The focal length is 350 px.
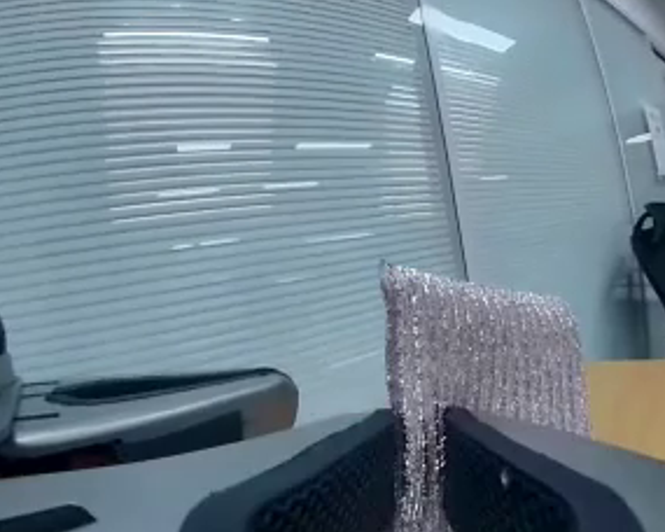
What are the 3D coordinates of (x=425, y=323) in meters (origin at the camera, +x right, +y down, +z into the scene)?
(0.030, 0.019, 0.112)

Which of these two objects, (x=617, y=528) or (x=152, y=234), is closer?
(x=617, y=528)

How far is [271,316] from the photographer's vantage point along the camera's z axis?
66.1cm

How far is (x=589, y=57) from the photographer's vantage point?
44.17 inches

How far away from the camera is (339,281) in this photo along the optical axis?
2.320 ft

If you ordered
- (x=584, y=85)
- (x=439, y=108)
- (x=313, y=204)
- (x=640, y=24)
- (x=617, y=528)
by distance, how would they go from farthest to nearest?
1. (x=640, y=24)
2. (x=584, y=85)
3. (x=439, y=108)
4. (x=313, y=204)
5. (x=617, y=528)

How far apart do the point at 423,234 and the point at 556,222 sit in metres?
0.541

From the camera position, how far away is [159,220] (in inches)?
23.51

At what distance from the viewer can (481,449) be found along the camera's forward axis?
0.264 feet

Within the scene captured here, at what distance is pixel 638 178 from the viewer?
123.1 centimetres

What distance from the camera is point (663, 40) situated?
154.1cm

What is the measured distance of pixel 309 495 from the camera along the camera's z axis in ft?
0.235

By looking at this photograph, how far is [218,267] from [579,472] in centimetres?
62.7

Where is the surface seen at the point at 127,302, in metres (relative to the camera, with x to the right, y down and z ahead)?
(-0.344, 0.062, 0.575)

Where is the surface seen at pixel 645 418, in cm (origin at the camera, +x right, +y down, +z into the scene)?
(46.8, 25.4, 38.9)

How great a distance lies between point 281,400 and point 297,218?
22.00 inches

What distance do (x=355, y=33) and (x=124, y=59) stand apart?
0.493m

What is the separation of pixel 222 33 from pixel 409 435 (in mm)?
778

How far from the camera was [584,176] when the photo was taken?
104.1 centimetres

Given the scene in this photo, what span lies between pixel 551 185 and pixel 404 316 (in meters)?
1.118

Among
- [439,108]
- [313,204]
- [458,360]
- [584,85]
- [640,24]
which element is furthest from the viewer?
[640,24]

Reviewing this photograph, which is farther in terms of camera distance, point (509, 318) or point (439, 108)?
point (439, 108)

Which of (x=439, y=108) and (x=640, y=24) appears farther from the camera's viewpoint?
(x=640, y=24)
